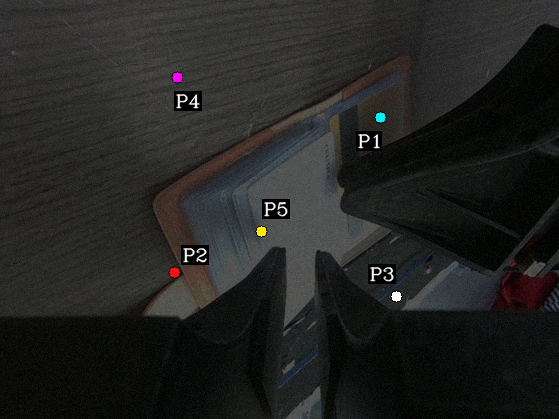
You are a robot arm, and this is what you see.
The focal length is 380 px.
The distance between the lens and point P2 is 15.8 cm.
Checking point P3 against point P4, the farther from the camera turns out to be point P3.
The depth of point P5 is 16.7 cm.
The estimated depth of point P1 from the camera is 20.9 cm.
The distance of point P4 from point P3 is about 27.7 cm.
